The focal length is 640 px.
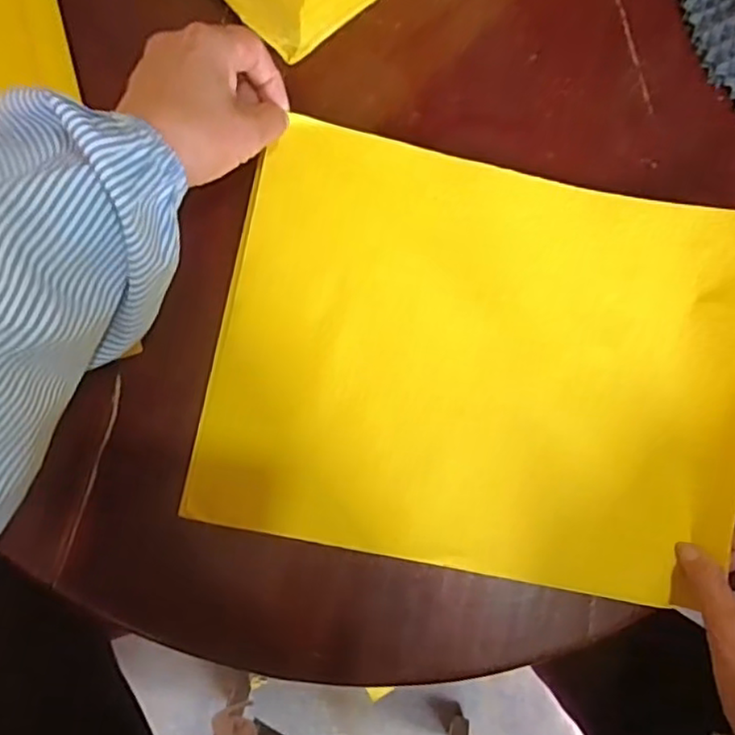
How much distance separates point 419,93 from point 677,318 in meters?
0.239

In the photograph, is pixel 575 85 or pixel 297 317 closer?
pixel 297 317

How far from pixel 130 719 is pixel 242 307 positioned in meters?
0.297

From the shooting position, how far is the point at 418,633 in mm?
386

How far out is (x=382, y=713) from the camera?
0.847 meters

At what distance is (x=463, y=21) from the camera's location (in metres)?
0.471

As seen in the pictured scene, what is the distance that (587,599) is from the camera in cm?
40.8

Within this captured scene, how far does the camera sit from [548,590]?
16.05 inches

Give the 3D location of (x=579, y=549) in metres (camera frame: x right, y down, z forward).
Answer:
(0.142, 0.122, 0.410)

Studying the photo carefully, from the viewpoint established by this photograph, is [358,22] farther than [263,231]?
Yes

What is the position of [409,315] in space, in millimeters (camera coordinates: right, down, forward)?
(28, -34, 425)

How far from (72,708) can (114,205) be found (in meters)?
0.305

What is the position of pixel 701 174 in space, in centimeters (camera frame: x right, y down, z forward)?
(23.9, -13.7, 45.1)

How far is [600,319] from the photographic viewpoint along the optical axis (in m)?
0.428

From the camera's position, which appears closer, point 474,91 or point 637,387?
point 637,387

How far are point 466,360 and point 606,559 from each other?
16.5cm

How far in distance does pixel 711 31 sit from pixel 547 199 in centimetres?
18.1

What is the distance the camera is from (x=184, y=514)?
1.304ft

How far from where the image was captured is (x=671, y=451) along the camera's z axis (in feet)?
1.343

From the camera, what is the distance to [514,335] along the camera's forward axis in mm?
425

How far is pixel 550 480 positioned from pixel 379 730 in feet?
2.008
